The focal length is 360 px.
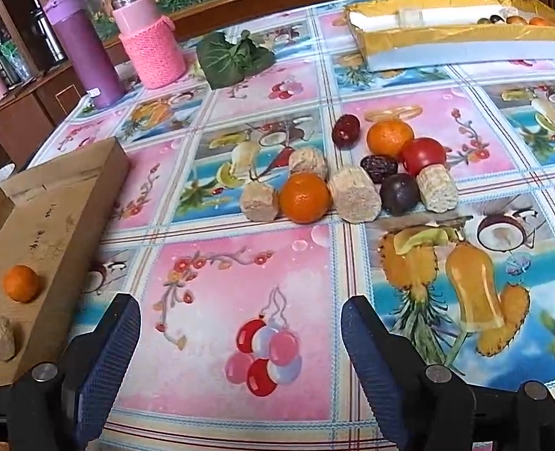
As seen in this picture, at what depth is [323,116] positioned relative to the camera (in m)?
0.323

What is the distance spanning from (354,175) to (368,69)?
211 mm

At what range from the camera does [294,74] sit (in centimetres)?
41.0

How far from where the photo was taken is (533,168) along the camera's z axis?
214 millimetres

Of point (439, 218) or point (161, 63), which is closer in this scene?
point (439, 218)

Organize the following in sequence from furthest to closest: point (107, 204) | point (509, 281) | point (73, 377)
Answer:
point (107, 204) → point (509, 281) → point (73, 377)

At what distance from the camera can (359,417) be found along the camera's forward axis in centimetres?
14.4

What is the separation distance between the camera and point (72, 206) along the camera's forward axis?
330 mm

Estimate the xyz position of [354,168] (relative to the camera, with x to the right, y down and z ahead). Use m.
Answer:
(0.048, -0.035, 0.221)

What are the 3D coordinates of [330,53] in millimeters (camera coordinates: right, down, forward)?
(74, -226, 438)

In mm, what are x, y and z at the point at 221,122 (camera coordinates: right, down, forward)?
(-58, -109, 367)

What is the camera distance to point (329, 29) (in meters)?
0.497

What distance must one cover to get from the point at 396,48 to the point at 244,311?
30.5 centimetres

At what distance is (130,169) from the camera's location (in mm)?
354

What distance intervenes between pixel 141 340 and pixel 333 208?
5.93 inches

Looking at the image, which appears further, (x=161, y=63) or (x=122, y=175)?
(x=161, y=63)

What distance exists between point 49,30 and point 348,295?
1.766 m

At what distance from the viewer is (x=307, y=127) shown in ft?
1.043

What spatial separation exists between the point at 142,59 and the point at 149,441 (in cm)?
50.5

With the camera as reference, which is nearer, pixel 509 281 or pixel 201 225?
pixel 509 281

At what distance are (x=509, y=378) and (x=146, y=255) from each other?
0.804 ft

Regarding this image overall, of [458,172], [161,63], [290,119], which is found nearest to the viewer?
[458,172]

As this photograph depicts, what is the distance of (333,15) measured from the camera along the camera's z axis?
1.703ft
